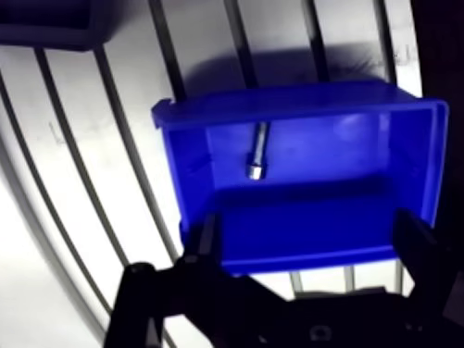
**Question:** Judging by the image, how wide do you think the blue bin is, in mm? Tell me briefly.
**Answer:** Around 114 mm across.

**Question:** If I'm looking through this camera, how far away is the blue bin, in mm? Answer in a sentence.
**Answer:** It's roughly 206 mm from the lens.

